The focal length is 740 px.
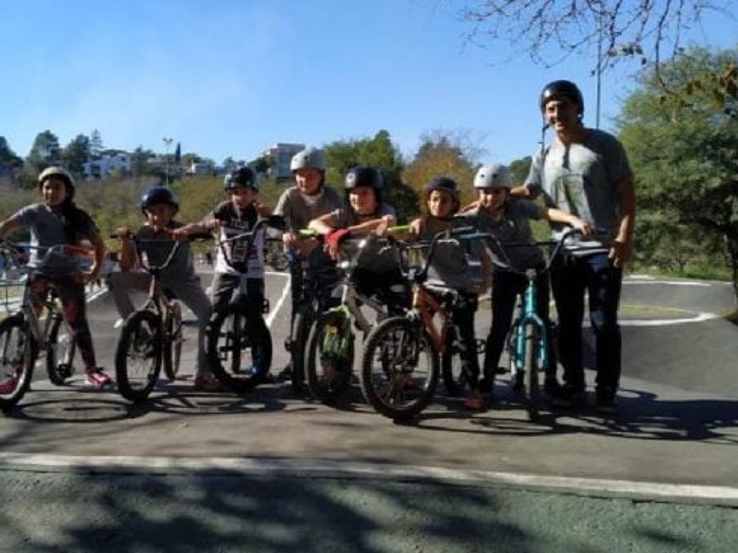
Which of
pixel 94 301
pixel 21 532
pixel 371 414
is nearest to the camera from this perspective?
pixel 21 532

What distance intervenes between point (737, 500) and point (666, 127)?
2835 centimetres

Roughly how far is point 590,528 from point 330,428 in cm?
189

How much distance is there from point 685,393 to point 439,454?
164 inches

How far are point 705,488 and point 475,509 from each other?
1.15 m

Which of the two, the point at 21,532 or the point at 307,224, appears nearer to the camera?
the point at 21,532

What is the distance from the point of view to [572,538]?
328 cm

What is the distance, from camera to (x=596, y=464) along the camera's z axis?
4.15m

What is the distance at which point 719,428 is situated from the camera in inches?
210

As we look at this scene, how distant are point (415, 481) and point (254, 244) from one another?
9.04ft

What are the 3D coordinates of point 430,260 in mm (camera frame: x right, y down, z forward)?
(424, -111, 5258)

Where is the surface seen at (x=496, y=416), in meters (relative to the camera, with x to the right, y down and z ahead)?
(0.91, 1.01, 5.41)

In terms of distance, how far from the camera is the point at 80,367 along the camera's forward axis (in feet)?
29.2

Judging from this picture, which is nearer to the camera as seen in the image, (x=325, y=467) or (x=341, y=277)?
(x=325, y=467)

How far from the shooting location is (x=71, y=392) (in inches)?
238

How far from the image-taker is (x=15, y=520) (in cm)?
333

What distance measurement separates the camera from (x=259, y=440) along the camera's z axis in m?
4.43

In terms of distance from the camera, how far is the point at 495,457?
166 inches

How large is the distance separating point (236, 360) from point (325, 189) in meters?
1.61

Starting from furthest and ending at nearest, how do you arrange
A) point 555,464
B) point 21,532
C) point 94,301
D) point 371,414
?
1. point 94,301
2. point 371,414
3. point 555,464
4. point 21,532

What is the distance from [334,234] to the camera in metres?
5.13

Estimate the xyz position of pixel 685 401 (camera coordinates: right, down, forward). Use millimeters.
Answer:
(2698, 1070, 6582)

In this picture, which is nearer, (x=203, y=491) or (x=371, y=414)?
(x=203, y=491)
